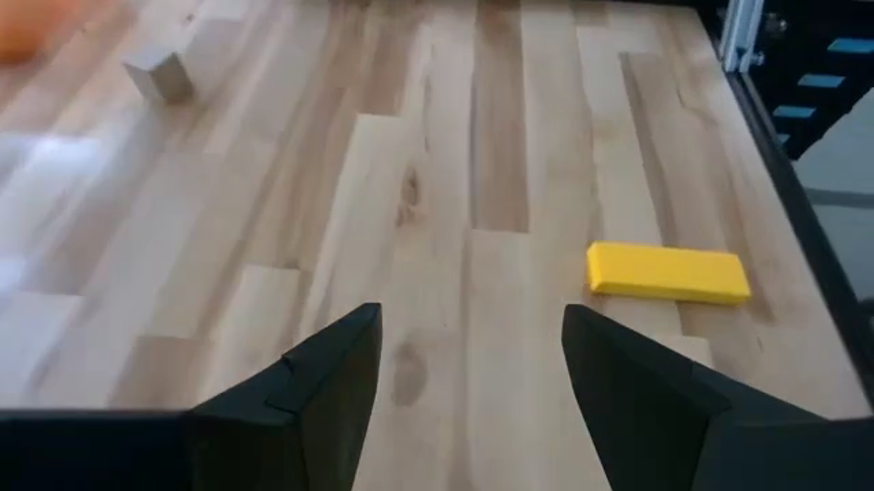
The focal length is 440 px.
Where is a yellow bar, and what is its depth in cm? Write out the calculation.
Position in the image: (668, 273)
Edge pixels: (587, 266), (747, 280)
Size in the image = √((747 − 587)² + (280 − 266)²) = 161 px
Actual size ≈ 9.5 cm
Distance = focal length × actual size / size in the image = 440 × 9.5 / 161 = 26.0 cm
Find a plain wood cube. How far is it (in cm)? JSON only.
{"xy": [161, 75], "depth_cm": 33.3}
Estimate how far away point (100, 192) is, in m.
0.298
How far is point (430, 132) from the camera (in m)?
0.341
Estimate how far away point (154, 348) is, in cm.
24.1
